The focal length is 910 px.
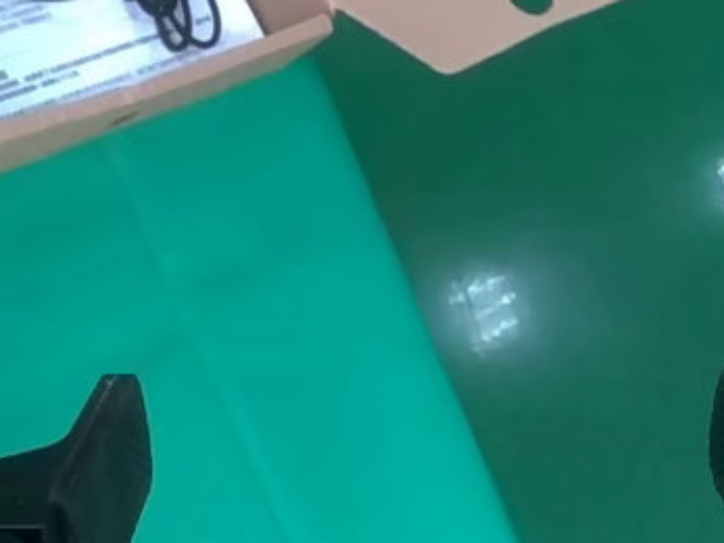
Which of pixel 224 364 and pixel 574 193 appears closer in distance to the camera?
pixel 224 364

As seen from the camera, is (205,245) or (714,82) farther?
(714,82)

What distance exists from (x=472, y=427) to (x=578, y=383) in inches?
2.89

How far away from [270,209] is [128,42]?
0.09 meters

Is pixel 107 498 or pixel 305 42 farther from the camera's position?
pixel 305 42

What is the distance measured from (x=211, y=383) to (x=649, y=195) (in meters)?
0.29

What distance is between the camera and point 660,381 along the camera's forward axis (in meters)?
0.51

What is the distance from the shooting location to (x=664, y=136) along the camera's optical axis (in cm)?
54.2

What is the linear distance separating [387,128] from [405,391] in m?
0.13

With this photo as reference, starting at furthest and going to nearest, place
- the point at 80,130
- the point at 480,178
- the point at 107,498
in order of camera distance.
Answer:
the point at 480,178
the point at 80,130
the point at 107,498

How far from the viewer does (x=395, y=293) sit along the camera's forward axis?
429mm

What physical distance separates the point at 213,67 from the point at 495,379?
0.668 ft

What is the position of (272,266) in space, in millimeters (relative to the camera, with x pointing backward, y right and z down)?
(-401, -39, -2)

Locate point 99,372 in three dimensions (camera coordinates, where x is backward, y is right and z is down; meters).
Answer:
(-0.354, -0.103, 0.040)

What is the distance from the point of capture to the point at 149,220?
1.234ft

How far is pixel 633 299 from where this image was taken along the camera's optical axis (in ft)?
1.66

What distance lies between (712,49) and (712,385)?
21.1 centimetres

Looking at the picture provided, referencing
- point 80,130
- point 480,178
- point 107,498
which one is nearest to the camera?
point 107,498

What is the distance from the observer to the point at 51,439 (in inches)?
13.38

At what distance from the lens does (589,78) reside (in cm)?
52.0

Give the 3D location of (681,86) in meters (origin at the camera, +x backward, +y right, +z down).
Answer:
(-0.557, 0.193, -0.111)

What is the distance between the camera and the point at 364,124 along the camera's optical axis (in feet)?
1.44

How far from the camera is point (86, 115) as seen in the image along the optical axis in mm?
321
